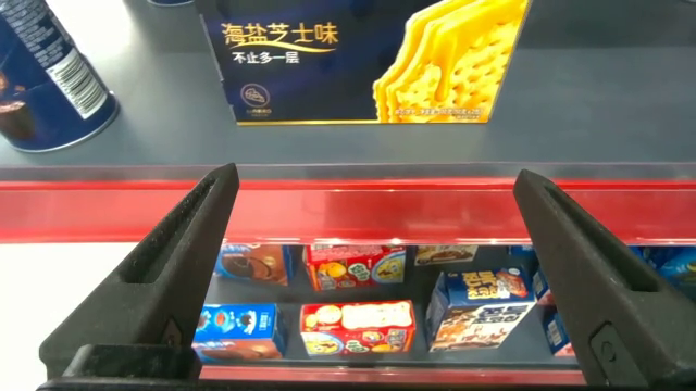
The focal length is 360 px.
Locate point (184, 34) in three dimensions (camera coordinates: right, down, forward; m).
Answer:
(-0.137, -0.138, 0.294)

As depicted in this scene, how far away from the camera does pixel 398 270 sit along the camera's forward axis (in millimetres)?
549

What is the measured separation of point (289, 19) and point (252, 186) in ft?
0.30

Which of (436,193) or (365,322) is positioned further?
(365,322)

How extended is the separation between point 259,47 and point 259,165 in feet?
0.21

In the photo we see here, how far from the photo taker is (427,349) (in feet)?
1.66

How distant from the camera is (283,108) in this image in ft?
0.70

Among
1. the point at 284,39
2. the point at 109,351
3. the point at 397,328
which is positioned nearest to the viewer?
the point at 109,351

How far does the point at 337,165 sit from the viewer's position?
0.20 metres

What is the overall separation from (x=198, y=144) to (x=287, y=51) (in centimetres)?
7.9

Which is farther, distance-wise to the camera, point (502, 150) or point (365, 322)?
point (365, 322)

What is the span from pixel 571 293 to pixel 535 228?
0.081 ft

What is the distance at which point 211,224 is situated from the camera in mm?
102

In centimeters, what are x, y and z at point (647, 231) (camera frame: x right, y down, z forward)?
(17.6, 1.9, 20.7)

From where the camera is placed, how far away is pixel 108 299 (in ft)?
0.24

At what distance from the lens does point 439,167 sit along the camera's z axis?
20.2cm

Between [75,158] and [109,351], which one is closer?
[109,351]

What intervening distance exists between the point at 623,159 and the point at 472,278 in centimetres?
25.1

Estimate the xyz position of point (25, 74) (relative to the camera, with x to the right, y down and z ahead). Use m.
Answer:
(-0.171, -0.067, 0.186)

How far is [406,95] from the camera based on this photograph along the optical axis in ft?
0.67

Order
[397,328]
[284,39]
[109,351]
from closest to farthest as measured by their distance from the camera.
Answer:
[109,351] → [284,39] → [397,328]

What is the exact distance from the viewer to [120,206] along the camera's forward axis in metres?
0.21

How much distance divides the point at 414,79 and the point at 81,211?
0.21 m
